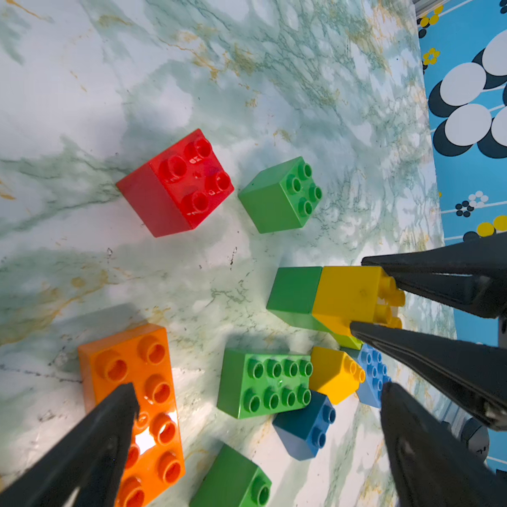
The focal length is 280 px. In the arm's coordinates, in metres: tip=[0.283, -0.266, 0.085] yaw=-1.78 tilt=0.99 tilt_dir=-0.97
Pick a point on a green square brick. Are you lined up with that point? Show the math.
Green square brick: pixel (235, 484)
Where the gripper would land if it went straight down: (172, 371)
Gap right in the image ≈ 0.039 m
Gap up in the image ≈ -0.058 m
Image right, in the arm's axes = (cos(yaw), sin(yaw)) = (cos(-1.78), sin(-1.78)) = (-0.208, -0.978)
Image up, in the arm's axes = (-sin(yaw), cos(yaw)) = (0.978, -0.208)
Move = gap right * image right + gap up * image up = 0.039 * (-0.208, -0.978) + (-0.058) * (0.978, -0.208) = (-0.065, -0.026) m
New position = tip + move = (0.283, -0.266) + (-0.065, -0.026) = (0.218, -0.292) m
Length of the move = sqrt((-0.065)^2 + (-0.026)^2) = 0.070 m
Lined up (within 0.02 m)? 0.070 >= 0.02, so no
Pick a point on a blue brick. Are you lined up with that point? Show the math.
Blue brick: pixel (303, 425)
Where the gripper would land if it went straight down: (172, 371)
Gap right in the image ≈ 0.095 m
Gap up in the image ≈ -0.047 m
Image right, in the arm's axes = (cos(yaw), sin(yaw)) = (cos(-1.78), sin(-1.78)) = (-0.208, -0.978)
Image up, in the arm's axes = (-sin(yaw), cos(yaw)) = (0.978, -0.208)
Move = gap right * image right + gap up * image up = 0.095 * (-0.208, -0.978) + (-0.047) * (0.978, -0.208) = (-0.066, -0.083) m
New position = tip + move = (0.283, -0.266) + (-0.066, -0.083) = (0.217, -0.349) m
Length of the move = sqrt((-0.066)^2 + (-0.083)^2) = 0.106 m
Lined up (within 0.02 m)? 0.106 >= 0.02, so no
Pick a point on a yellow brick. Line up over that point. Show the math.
Yellow brick: pixel (336, 379)
Where the gripper would land if it went straight down: (172, 371)
Gap right in the image ≈ 0.132 m
Gap up in the image ≈ -0.026 m
Image right, in the arm's axes = (cos(yaw), sin(yaw)) = (cos(-1.78), sin(-1.78)) = (-0.208, -0.978)
Image up, in the arm's axes = (-sin(yaw), cos(yaw)) = (0.978, -0.208)
Move = gap right * image right + gap up * image up = 0.132 * (-0.208, -0.978) + (-0.026) * (0.978, -0.208) = (-0.053, -0.124) m
New position = tip + move = (0.283, -0.266) + (-0.053, -0.124) = (0.230, -0.390) m
Length of the move = sqrt((-0.053)^2 + (-0.124)^2) = 0.135 m
Lined up before the move (within 0.02 m)? 0.135 >= 0.02, so no
